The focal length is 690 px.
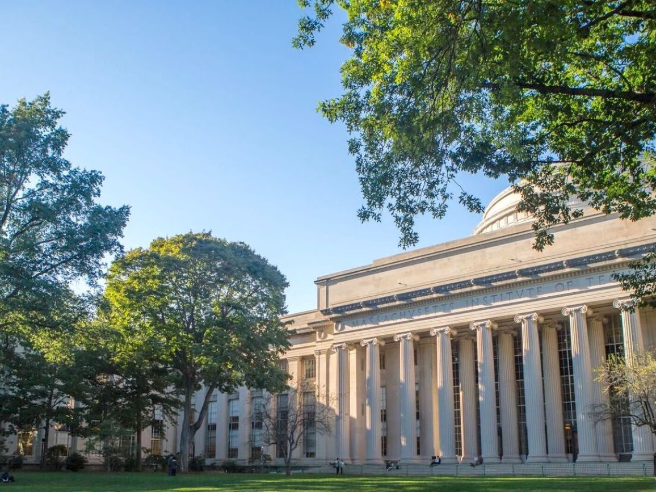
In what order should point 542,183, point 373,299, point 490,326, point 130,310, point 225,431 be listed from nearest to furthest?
point 542,183, point 130,310, point 490,326, point 373,299, point 225,431

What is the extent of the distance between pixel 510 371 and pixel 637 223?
41.6 feet

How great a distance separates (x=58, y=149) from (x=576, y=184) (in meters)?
22.8

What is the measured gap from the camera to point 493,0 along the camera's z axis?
14059 mm

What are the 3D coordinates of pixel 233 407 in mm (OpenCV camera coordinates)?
(-9207, 15745, 66697)

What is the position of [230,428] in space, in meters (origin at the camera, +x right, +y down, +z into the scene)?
(-9.48, 17.62, 66.25)

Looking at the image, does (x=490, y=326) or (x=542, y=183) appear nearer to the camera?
(x=542, y=183)

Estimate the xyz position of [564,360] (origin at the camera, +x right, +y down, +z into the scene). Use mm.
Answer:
(15674, 7619, 46587)

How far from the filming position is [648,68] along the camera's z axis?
16.6 m

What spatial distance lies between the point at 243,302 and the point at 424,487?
20270 millimetres

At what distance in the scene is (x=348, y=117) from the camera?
17295 millimetres

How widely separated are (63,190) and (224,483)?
1494 cm

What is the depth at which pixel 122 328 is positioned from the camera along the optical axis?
39165 millimetres

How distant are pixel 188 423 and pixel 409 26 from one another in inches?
1250

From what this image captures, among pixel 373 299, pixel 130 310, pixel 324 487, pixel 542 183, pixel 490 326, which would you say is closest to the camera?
pixel 542 183

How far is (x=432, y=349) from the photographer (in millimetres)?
53287

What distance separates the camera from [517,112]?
16.4 m

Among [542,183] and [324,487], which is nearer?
[542,183]

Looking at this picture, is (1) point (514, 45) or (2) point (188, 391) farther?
(2) point (188, 391)

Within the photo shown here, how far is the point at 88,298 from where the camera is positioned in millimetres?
31871

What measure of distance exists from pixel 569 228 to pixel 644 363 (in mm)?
11202

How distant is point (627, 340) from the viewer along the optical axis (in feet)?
132

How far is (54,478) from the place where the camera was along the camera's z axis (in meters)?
35.0
